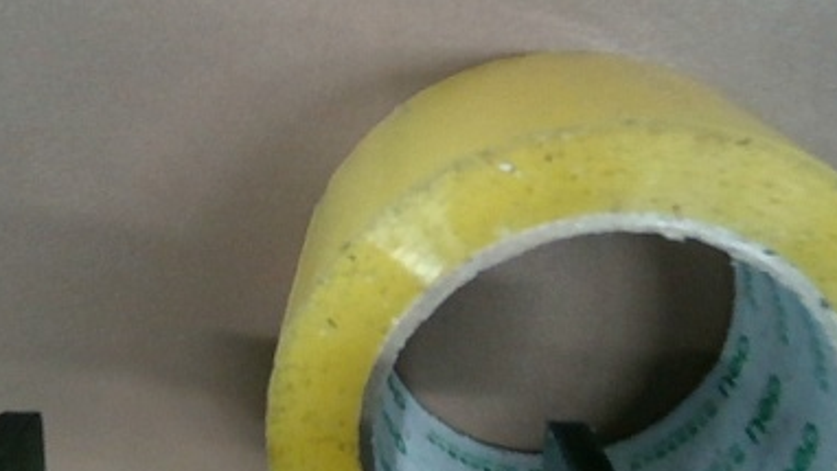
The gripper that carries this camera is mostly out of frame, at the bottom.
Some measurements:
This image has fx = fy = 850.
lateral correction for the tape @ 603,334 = Right
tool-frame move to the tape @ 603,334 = Right: 0.064 m, up: 0.021 m, forward: 0.018 m
